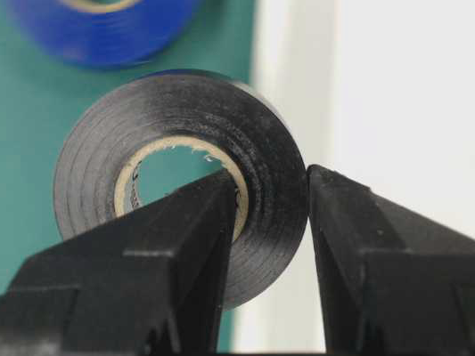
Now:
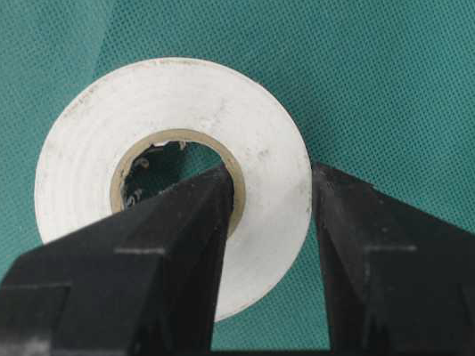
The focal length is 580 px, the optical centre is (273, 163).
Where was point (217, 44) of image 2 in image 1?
out of view
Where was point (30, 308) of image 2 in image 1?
on the gripper
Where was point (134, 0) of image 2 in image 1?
out of view
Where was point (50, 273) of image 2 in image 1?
on the gripper
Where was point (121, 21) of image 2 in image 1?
out of view
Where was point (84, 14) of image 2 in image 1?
out of view
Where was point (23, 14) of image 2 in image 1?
out of view
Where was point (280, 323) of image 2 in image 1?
out of view
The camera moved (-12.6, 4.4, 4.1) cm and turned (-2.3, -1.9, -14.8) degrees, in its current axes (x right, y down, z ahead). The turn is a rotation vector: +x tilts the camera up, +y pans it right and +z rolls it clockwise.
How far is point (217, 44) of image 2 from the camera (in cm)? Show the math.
Same point in image 1: out of view, so can't triangulate
Depth ≈ 18.3 cm
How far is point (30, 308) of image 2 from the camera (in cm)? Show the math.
Same point in image 1: it moves with the camera, so can't triangulate
Depth ≈ 7.3 cm
